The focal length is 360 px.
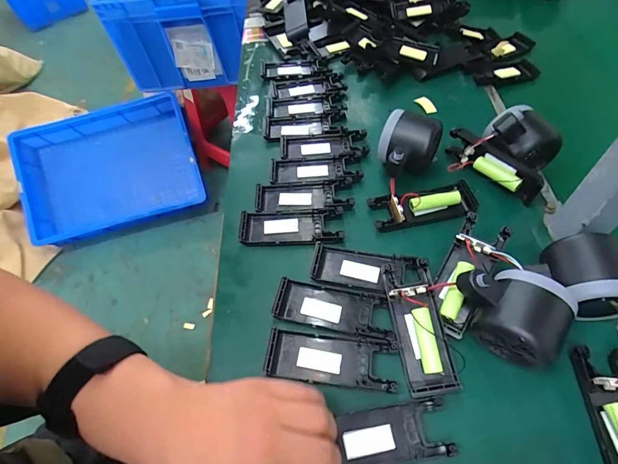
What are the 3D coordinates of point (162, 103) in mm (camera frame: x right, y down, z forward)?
(-515, -450, 1266)

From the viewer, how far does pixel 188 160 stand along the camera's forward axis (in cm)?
127.4

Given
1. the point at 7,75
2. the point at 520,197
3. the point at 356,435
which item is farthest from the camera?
the point at 7,75

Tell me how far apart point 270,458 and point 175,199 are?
1246 millimetres

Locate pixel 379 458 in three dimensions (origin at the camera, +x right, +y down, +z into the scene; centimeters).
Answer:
(5.0, 16.1, 25.6)

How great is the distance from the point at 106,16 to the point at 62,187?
0.72m

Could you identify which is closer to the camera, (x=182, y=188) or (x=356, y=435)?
(x=356, y=435)

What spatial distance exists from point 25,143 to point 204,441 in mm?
1458

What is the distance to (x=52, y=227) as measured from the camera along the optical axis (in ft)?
4.09

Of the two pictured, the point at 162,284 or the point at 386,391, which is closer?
the point at 386,391

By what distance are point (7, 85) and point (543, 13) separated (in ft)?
7.15

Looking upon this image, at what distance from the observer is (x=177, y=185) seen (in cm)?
132.4

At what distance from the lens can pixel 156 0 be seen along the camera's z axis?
0.81 metres

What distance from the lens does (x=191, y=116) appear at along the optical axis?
1.27 meters

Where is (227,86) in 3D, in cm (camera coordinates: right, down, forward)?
(-22.9, -40.8, 100.9)

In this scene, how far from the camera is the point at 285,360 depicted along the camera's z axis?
29.4 centimetres

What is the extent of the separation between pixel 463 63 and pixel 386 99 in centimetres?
12.2

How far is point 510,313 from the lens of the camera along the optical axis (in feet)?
0.84

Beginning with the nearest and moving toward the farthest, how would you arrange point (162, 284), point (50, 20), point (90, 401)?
point (90, 401), point (162, 284), point (50, 20)

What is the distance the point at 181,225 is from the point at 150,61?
1.902 feet

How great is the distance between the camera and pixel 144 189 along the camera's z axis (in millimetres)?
1349

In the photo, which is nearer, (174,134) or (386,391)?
(386,391)

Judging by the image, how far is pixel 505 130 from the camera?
1.156 ft
